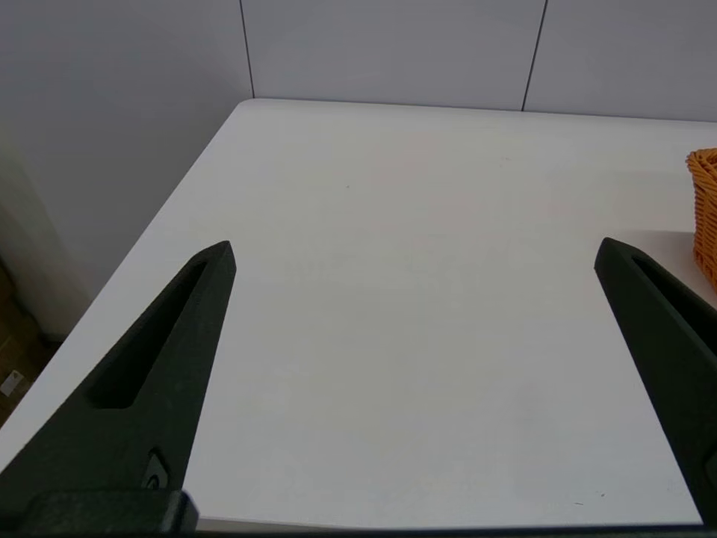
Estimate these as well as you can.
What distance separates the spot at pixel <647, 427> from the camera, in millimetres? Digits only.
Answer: 311
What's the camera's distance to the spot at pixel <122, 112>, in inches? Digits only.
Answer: 29.8
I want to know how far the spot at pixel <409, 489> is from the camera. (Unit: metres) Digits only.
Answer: 0.282
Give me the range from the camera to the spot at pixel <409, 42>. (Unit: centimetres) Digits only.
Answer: 65.9
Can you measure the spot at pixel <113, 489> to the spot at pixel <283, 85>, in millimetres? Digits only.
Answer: 717
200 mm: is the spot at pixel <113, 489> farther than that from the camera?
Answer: No.
